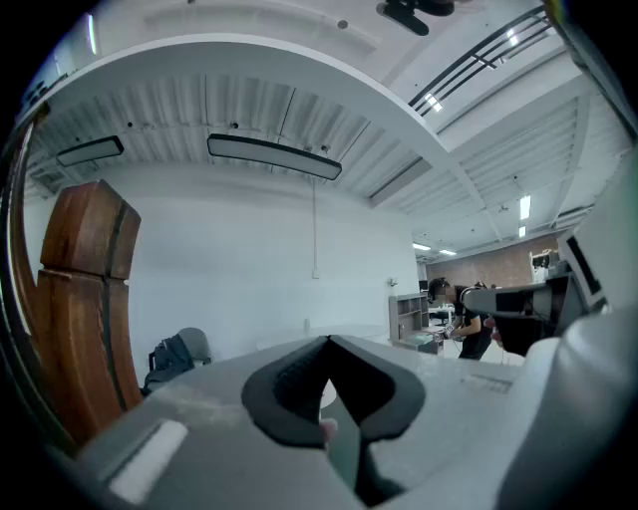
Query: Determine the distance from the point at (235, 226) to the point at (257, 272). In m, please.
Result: 0.51
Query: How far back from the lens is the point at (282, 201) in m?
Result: 1.62
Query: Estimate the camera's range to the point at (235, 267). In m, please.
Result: 1.28
